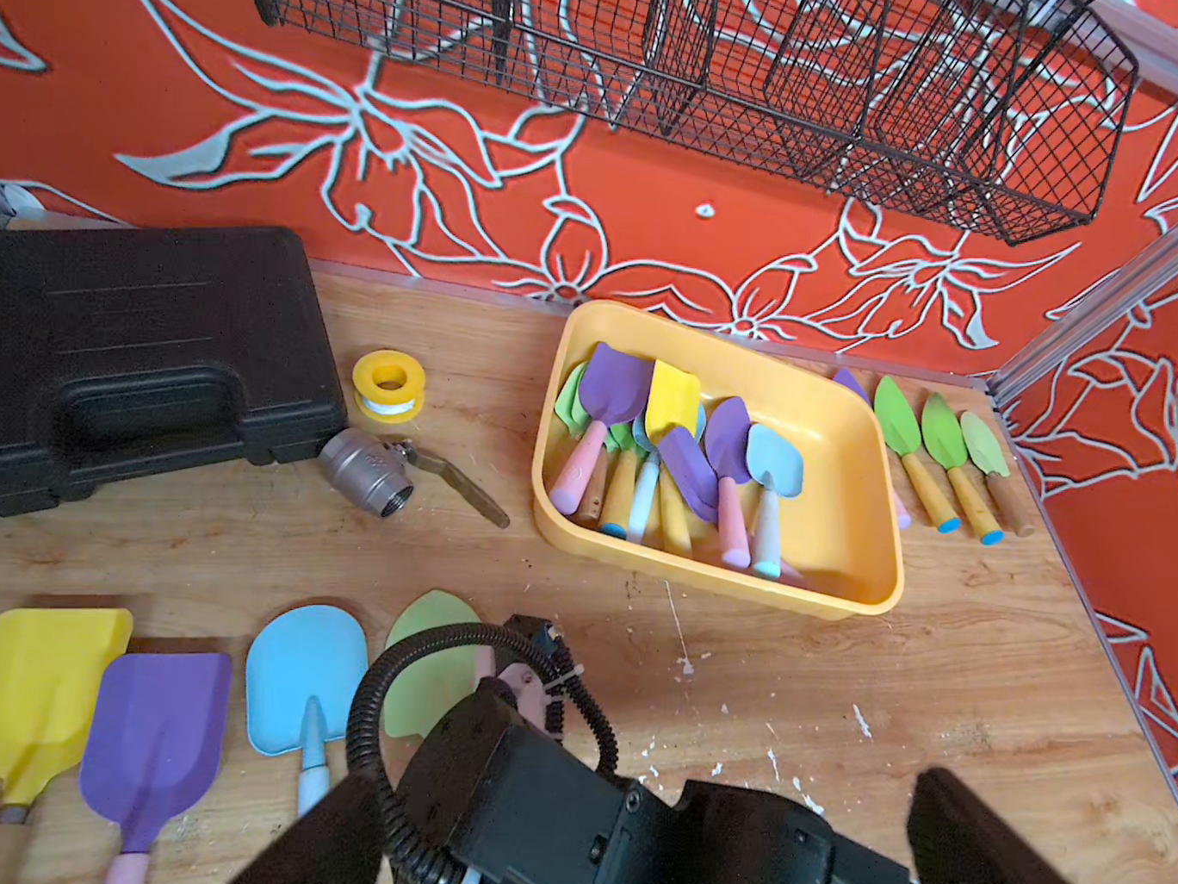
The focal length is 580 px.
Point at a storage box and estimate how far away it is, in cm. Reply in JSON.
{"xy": [825, 470], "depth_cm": 66.0}
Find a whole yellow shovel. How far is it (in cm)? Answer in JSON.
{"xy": [40, 685], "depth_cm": 34.1}
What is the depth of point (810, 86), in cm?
49.9
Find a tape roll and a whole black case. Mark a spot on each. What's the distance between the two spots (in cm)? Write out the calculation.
Tape roll: at (387, 383), depth ≈ 52.3 cm
Whole black case: at (112, 364), depth ≈ 38.8 cm
Gap in the image plane ≈ 12.7 cm
Depth gap = 52.3 − 38.8 = 13.5 cm
Total distance = √(gap in the image plane² + depth gap²) = √(12.7² + 13.5²) = 18.5 cm
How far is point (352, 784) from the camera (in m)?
0.090
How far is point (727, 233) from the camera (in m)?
0.629
